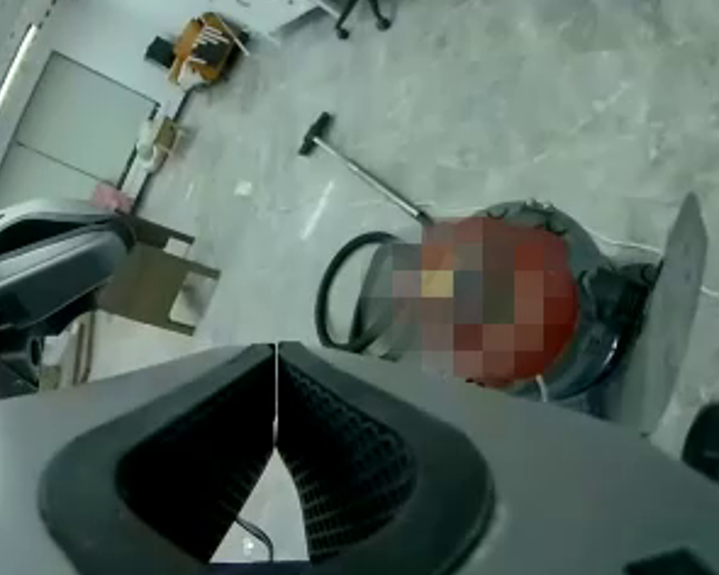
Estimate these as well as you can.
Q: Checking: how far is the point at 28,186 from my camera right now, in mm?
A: 4153 millimeters
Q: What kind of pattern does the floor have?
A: The floor is pale grey with a mottled, marble-like pattern.
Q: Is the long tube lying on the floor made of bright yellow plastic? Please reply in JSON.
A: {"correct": false, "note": "The tube looks metallic and silvery, not bright yellow."}
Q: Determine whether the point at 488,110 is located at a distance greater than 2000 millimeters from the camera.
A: No
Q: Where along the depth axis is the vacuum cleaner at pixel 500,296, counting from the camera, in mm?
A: 494 millimeters
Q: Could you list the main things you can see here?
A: Vacuum cleaner, hose, floor tool, brown stool or chair, wheeled chair base, gripper
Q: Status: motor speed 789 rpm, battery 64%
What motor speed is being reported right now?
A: The reported motor speed is 789 rpm.
